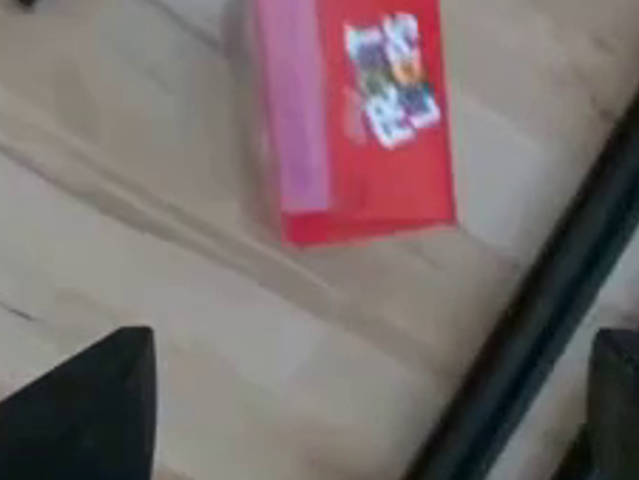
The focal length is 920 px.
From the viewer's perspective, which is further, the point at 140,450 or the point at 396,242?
the point at 396,242

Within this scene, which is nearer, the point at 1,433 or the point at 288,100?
the point at 1,433

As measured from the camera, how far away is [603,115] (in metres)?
0.358

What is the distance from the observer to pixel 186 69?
0.322 meters

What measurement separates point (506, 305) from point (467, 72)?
0.298 ft

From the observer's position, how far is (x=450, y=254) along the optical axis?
351 mm

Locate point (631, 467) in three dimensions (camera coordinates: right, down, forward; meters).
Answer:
(0.032, 0.023, 0.096)

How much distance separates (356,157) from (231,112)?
4.90 inches

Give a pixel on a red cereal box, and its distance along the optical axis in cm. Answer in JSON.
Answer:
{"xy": [350, 80], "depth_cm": 21.0}

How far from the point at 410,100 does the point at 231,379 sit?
160 mm

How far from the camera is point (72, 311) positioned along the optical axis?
32.5cm

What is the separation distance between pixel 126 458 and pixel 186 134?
243 mm

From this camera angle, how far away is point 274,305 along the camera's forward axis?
34.0 centimetres

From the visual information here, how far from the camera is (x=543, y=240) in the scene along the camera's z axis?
14.11 inches

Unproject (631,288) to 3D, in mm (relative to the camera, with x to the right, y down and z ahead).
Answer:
(121, 19, 361)

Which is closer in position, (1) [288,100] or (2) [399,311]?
(1) [288,100]

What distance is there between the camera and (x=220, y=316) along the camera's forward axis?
0.336m

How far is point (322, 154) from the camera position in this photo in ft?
0.693
